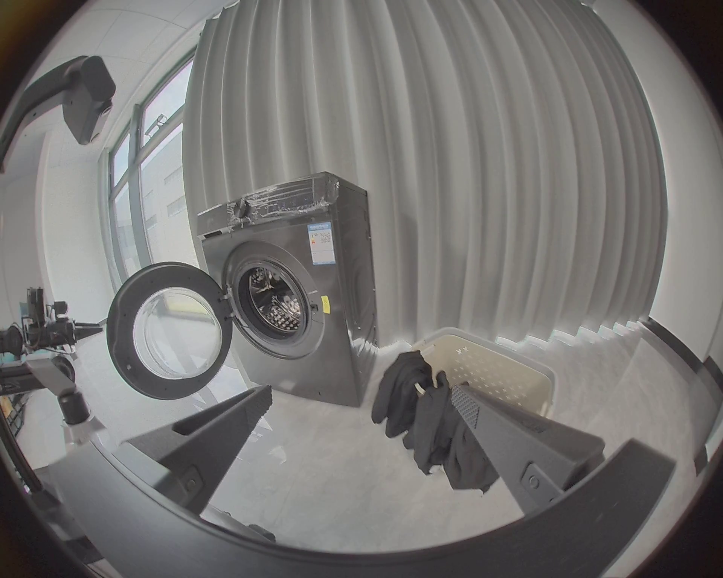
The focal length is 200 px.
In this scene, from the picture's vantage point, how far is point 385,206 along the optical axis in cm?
84.9

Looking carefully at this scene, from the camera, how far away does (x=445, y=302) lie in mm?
981

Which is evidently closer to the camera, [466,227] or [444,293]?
[466,227]

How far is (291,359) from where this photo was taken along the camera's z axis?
0.703m

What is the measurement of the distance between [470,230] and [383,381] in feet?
2.352

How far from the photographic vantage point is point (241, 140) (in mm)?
817

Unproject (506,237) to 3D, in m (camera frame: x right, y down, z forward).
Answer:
(0.651, -0.231, 0.743)

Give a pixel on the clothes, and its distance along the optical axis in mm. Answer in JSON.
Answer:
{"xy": [422, 414], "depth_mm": 360}

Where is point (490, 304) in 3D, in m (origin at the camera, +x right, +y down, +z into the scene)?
(0.658, 0.084, 0.886)

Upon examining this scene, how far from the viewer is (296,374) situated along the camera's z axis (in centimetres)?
72.4

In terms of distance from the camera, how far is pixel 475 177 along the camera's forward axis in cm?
69.6

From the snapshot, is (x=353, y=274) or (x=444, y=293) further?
(x=444, y=293)

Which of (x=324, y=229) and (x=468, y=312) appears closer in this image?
(x=324, y=229)

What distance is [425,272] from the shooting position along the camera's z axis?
89.8 cm

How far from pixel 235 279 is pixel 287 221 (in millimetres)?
333

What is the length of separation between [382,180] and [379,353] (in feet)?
2.870

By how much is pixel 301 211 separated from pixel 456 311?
2.806 feet

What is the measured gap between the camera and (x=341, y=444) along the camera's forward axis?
577mm
